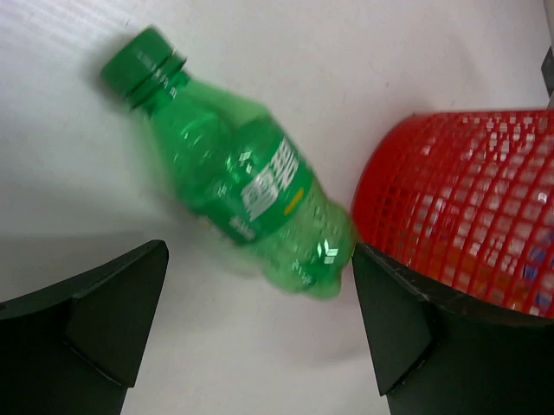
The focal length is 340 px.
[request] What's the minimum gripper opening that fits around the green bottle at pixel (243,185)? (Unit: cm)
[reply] Probably around 5.6 cm.
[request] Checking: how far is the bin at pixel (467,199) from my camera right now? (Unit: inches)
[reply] The camera is 8.9 in from the bin at pixel (467,199).
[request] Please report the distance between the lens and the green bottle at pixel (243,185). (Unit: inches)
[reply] The depth is 5.7 in.
